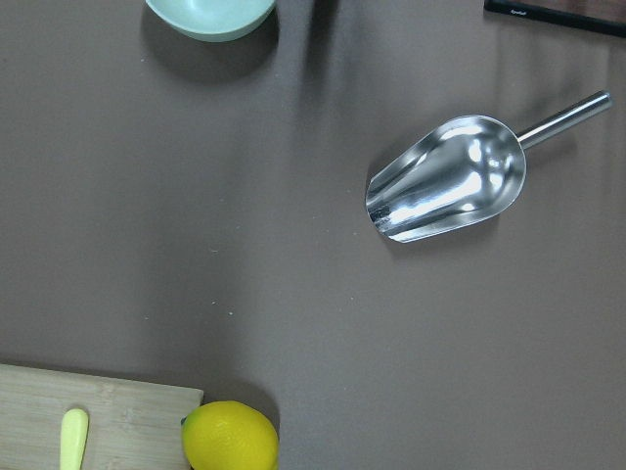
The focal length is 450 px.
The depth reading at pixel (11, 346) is 419 mm.
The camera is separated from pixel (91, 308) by 426 mm.
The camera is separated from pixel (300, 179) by 446 mm.
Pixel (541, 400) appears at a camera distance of 447 mm.
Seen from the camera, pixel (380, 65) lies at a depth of 458 mm.
